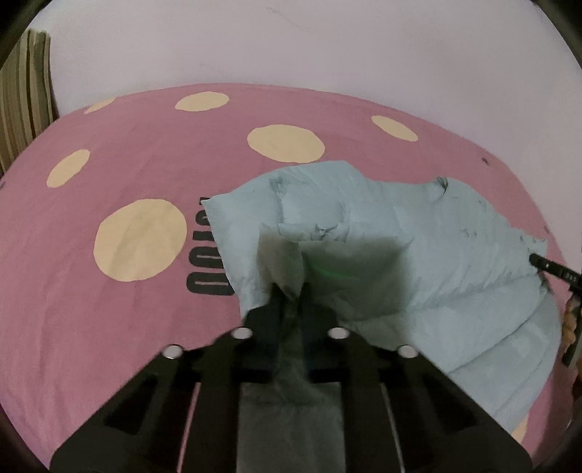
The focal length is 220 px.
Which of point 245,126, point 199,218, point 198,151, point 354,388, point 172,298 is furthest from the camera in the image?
point 245,126

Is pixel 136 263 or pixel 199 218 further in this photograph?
pixel 199 218

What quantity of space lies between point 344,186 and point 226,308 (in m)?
0.17

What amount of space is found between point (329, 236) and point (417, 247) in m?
0.10

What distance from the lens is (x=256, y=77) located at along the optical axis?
1.469 ft

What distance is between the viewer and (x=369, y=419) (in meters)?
0.04

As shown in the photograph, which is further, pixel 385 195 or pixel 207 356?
pixel 385 195

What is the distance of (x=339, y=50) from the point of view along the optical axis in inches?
15.38

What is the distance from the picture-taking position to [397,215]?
221 millimetres

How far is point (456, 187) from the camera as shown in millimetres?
281

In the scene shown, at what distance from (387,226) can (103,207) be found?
12.53 inches

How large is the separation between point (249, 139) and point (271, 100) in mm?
165

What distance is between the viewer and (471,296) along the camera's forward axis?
186 mm

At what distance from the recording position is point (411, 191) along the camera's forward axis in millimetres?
259

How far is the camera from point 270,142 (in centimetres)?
30.0

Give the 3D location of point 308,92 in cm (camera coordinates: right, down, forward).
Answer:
(4.1, -34.8, 45.3)

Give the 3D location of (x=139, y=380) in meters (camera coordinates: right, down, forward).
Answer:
(-0.050, 0.047, 0.049)
